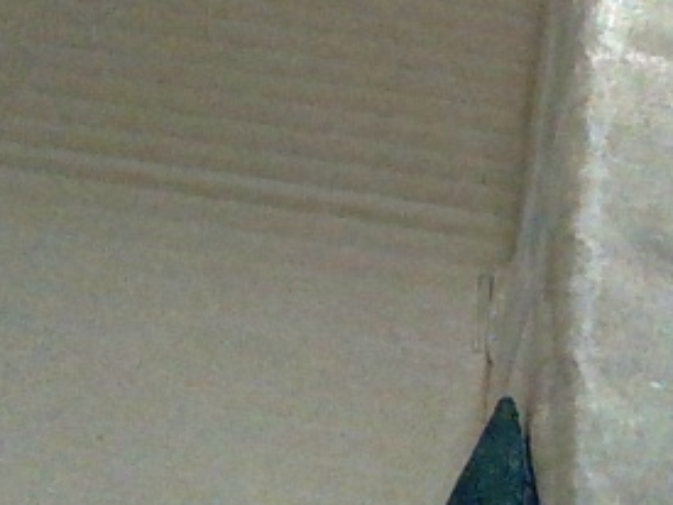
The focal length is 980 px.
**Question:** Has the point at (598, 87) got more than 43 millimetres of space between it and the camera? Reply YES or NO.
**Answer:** YES

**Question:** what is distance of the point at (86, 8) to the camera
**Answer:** Roughly 30 centimetres.

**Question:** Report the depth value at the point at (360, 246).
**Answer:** It's 27 centimetres away.

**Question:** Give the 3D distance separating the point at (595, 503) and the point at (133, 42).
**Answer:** My estimate is 25 centimetres.

